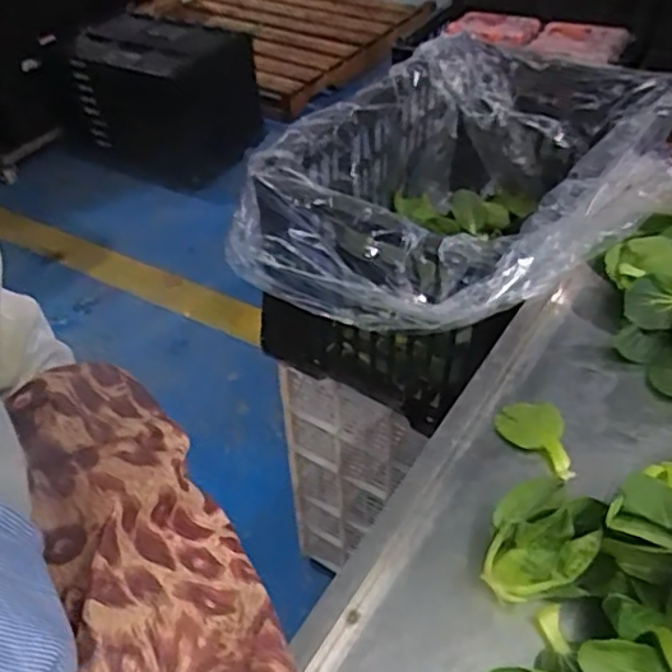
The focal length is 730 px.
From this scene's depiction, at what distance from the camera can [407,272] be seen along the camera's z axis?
0.76 m

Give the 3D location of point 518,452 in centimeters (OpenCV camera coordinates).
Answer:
(14.1, 9.1, 57.3)

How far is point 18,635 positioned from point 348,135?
0.82m

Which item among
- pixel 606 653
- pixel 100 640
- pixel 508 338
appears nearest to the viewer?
pixel 100 640

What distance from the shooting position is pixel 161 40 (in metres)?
2.16

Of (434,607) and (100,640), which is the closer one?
(100,640)

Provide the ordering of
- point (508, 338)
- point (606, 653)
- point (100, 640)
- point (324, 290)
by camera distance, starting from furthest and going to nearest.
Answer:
point (324, 290), point (508, 338), point (606, 653), point (100, 640)

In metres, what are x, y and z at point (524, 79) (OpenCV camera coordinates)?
(0.258, -0.351, 1.041)

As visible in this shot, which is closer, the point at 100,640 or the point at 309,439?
the point at 100,640

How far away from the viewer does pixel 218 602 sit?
0.31m

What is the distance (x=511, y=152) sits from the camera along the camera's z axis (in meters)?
1.12

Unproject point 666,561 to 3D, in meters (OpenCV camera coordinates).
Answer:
(0.207, 0.142, 0.465)

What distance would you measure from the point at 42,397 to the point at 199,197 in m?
2.13

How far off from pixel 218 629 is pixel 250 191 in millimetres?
649

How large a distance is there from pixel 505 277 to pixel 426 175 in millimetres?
542

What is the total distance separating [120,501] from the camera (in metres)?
0.30

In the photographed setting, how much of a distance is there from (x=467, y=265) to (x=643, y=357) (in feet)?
0.58

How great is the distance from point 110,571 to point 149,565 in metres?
0.02

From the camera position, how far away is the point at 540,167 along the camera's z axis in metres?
1.12

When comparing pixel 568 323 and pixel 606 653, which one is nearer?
pixel 606 653

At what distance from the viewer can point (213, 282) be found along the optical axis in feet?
7.99

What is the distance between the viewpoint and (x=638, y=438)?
58.3cm

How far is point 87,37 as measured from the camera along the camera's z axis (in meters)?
2.21
